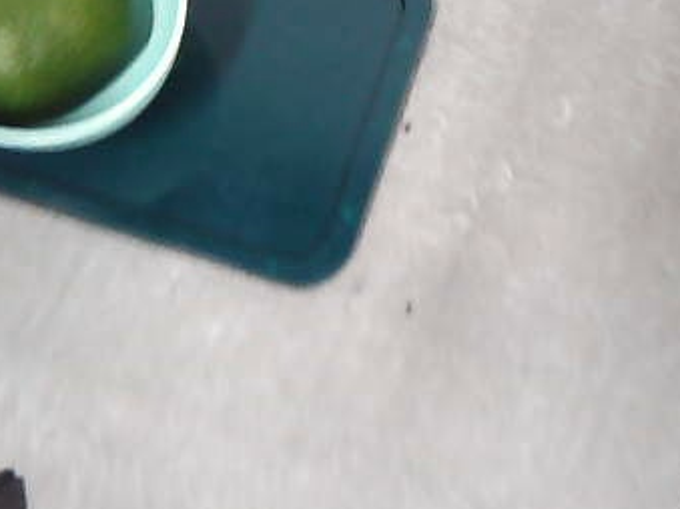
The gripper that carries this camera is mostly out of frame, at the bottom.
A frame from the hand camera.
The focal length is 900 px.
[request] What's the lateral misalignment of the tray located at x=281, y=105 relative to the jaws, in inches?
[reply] left by 1.3 in
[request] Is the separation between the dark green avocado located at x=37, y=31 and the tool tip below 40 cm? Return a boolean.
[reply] true
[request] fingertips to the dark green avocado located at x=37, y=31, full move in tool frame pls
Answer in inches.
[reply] left by 4.8 in, up by 1.4 in, forward by 10.1 in
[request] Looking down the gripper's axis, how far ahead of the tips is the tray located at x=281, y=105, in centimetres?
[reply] 30.4 cm
